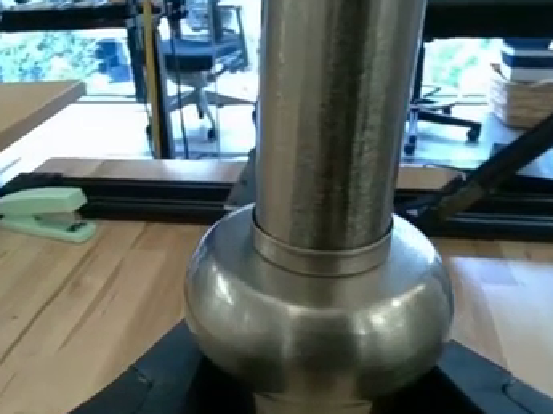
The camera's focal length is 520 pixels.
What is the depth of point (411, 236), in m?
0.080
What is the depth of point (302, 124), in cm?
6.5
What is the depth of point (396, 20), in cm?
5.9
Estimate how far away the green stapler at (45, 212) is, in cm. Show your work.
Physical size ≈ 5.6 cm
Edges: (45, 188), (45, 236)
Size in the image = 236 - 188 = 48 px
Distance from the camera = focal length · physical size / size in the image = 520 · 5.6 / 48 = 60.7 cm
